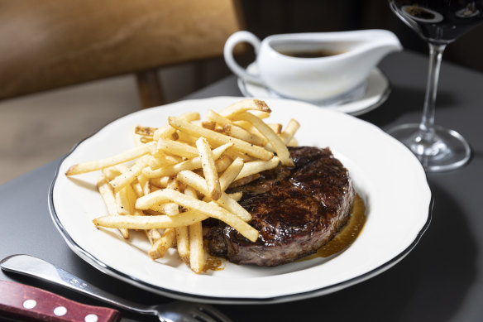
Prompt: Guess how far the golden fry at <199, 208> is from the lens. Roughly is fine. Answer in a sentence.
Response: The range from the camera to the golden fry at <199, 208> is 54 cm.

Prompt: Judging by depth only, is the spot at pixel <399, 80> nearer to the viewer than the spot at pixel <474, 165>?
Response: No

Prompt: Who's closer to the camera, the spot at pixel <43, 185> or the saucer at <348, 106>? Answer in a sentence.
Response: Checking the spot at pixel <43, 185> against the saucer at <348, 106>, the one with less depth is the spot at pixel <43, 185>.

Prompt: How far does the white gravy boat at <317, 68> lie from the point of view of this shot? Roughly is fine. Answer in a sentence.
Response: The distance from the camera to the white gravy boat at <317, 68> is 76 cm.

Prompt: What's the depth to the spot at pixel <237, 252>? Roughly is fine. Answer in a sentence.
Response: The range from the camera to the spot at pixel <237, 252> is 55 cm.

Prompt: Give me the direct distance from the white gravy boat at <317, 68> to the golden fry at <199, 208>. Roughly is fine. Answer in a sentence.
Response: The direct distance between the white gravy boat at <317, 68> and the golden fry at <199, 208> works out to 27 cm.

